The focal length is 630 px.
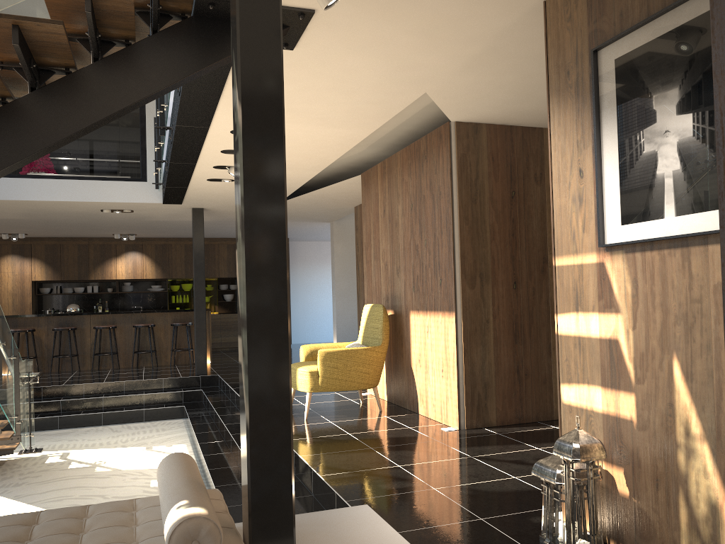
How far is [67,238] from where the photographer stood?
14.0 meters

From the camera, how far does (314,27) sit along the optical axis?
3516mm

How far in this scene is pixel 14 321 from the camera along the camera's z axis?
11025 mm

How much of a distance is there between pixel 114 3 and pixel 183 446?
5.76m

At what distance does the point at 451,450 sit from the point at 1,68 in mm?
3756

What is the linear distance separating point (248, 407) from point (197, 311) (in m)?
8.04

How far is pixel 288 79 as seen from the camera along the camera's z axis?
434 centimetres

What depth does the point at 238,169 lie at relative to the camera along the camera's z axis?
244 centimetres

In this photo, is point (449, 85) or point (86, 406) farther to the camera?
point (86, 406)

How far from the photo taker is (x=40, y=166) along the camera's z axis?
3537 cm

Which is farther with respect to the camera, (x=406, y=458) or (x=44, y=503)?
(x=44, y=503)

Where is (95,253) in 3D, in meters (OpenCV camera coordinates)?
(-6.02, -0.62, 14.15)

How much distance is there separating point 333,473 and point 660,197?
107 inches

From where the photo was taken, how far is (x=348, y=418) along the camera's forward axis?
6.12m

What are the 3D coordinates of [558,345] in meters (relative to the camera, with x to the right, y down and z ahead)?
(1.01, 0.33, 3.24)

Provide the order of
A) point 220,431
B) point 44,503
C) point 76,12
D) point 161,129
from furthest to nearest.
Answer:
1. point 220,431
2. point 161,129
3. point 44,503
4. point 76,12

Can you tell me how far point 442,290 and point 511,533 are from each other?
9.33ft

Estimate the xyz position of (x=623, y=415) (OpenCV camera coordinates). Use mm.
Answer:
(1159, 599, 2790)

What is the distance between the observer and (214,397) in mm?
8904

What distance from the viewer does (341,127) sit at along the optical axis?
5.62 m

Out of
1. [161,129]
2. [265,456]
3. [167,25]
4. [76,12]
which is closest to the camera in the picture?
[265,456]

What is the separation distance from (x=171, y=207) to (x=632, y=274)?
8560 mm

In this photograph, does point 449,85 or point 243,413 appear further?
point 449,85
